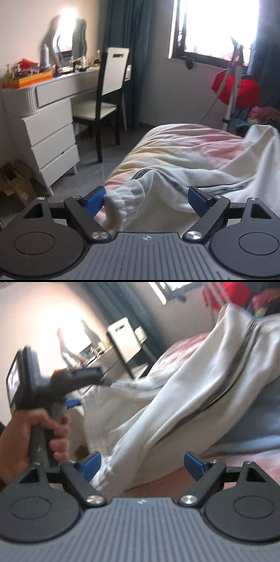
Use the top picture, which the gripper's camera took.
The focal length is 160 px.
I'm checking: the spot at (125, 177) further than 20 cm from the camera?
=> yes
Tell me the distance from the camera to the spot at (150, 47). Measure in centimetres.
=> Looking through the camera, the spot at (150, 47) is about 150.4 cm away.
Where along the depth axis is the spot at (17, 167), counting from the camera in centimetres?
=> The depth of the spot at (17, 167) is 92.4 cm.
